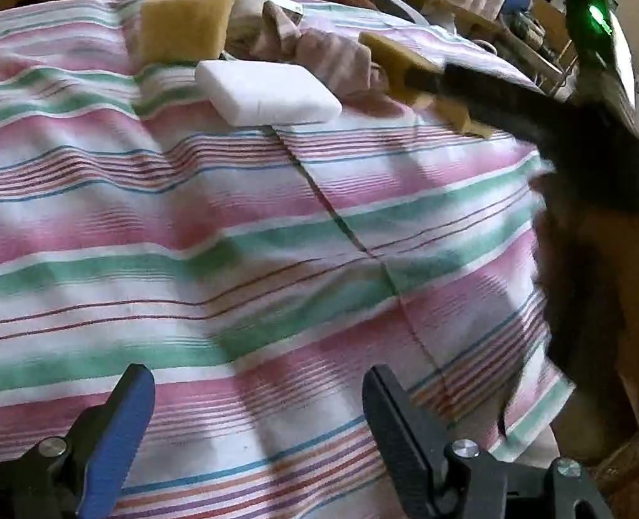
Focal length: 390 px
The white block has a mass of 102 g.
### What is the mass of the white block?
The mass of the white block is 102 g.

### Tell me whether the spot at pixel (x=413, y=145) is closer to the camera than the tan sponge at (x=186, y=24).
No

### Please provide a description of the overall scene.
Gripper jaws extend over a surface covered with a multicoloured cloth. Several objects, including a white block, yellowish-tan pieces and a crumpled rag, lie towards the far side. A dark device with a small illuminated light appears on the right.

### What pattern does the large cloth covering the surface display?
Multicoloured stripes.

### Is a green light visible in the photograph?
Yes, it is.

